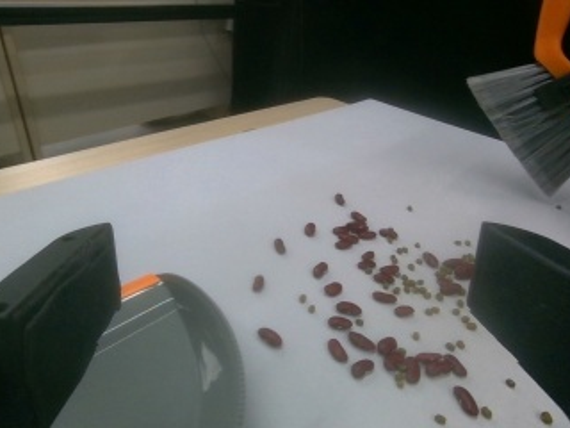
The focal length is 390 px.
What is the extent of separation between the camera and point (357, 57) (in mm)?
1226

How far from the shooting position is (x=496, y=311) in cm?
8.7

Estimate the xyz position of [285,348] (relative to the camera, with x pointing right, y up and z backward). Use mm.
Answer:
(0, -80, -231)

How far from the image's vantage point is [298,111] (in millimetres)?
660

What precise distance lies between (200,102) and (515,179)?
1.454 metres

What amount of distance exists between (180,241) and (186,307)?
0.076 m

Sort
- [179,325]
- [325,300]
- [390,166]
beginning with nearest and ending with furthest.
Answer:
[179,325], [325,300], [390,166]

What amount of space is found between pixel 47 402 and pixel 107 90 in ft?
5.104

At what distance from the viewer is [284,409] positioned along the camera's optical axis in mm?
200

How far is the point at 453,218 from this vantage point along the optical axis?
38.0cm

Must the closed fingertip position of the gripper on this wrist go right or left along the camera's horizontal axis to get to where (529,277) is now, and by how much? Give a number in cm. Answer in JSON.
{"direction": "right", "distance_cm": 4.7}

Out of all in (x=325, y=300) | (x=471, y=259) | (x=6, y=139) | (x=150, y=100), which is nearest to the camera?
(x=325, y=300)

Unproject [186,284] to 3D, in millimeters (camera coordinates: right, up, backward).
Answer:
(-64, -45, -245)

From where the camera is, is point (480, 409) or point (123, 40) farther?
point (123, 40)

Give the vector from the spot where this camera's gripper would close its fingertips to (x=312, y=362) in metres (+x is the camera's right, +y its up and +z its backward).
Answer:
(0.015, -0.079, -0.112)

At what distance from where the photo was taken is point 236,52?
5.158 feet

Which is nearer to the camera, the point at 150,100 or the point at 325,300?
the point at 325,300

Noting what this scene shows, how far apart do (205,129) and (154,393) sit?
1.393ft

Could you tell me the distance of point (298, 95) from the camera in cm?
152.7

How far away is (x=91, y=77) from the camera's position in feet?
4.388

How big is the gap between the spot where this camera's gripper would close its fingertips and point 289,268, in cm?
18.3

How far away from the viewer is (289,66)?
149.7 centimetres

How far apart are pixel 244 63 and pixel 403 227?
55.07 inches

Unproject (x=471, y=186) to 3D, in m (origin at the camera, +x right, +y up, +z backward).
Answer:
(0.205, 0.031, -0.445)

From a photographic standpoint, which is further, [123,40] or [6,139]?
[123,40]

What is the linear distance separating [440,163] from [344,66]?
0.907 meters

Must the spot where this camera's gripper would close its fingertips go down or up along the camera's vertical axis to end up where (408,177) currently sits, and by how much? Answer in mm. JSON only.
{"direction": "up", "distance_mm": 49}
